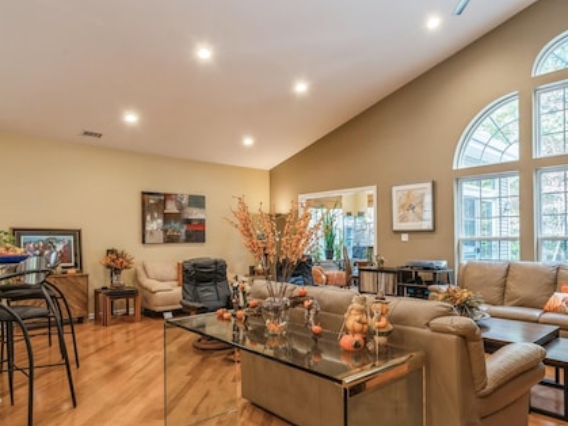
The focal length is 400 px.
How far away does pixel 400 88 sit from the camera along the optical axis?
646 cm

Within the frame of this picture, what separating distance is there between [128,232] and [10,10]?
149 inches

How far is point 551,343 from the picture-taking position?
9.74ft

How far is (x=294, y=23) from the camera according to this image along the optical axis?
4.60 metres

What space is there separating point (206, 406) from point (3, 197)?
4.68 m

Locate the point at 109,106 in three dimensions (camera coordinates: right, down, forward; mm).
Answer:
(-2293, -1391, 5628)

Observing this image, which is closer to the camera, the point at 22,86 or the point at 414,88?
the point at 22,86

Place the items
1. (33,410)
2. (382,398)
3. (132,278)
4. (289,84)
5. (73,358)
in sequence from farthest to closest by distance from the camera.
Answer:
(132,278), (289,84), (73,358), (33,410), (382,398)

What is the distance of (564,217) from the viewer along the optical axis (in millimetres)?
4763

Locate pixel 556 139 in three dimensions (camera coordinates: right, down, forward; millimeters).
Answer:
(3505, -943, 4882)

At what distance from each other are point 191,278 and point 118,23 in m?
2.78

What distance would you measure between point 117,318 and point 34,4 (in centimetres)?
437

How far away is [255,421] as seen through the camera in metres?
2.75

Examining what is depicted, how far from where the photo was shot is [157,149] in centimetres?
715

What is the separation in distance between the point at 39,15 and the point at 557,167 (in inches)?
230

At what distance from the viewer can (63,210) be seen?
6380mm

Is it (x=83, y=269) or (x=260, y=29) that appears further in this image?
(x=83, y=269)

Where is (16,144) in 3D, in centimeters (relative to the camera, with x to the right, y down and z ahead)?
(-375, -94, 608)

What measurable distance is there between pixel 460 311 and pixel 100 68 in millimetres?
4636

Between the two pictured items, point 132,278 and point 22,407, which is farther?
point 132,278

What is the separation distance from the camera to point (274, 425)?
8.77ft

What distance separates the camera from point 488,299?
15.5 ft

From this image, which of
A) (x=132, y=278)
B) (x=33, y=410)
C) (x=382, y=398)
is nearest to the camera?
(x=382, y=398)
